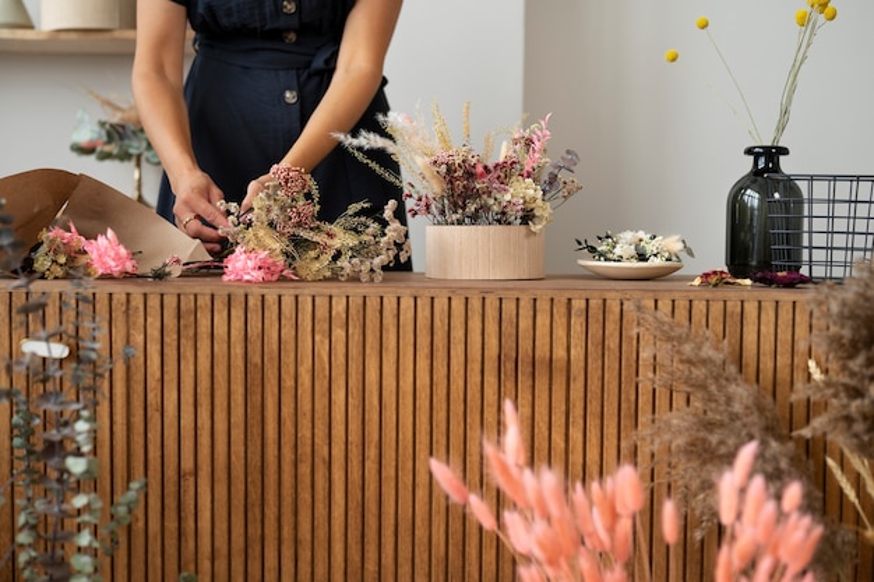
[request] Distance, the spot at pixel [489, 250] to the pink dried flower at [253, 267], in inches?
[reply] roughly 12.8 inches
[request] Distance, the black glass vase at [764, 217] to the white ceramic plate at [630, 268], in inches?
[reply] roughly 7.8 inches
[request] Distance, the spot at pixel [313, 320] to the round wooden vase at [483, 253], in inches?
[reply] roughly 11.4 inches
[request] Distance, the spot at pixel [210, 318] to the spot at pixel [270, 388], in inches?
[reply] roughly 4.6 inches
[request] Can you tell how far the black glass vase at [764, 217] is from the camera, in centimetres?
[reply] Close to 226.4 centimetres.
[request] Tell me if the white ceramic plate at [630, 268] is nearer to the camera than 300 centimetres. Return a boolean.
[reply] True
